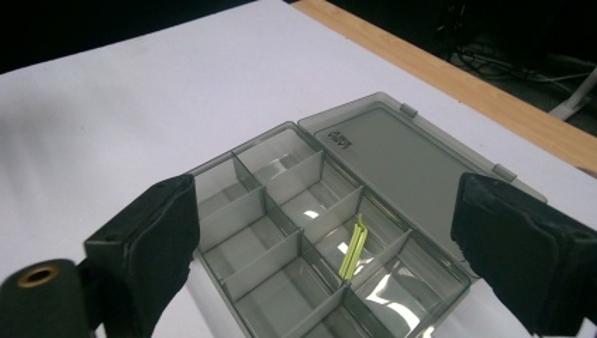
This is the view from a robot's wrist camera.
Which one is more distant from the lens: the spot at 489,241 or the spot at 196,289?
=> The spot at 196,289.
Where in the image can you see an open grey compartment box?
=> 414,169
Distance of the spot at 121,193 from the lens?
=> Approx. 0.285 metres.
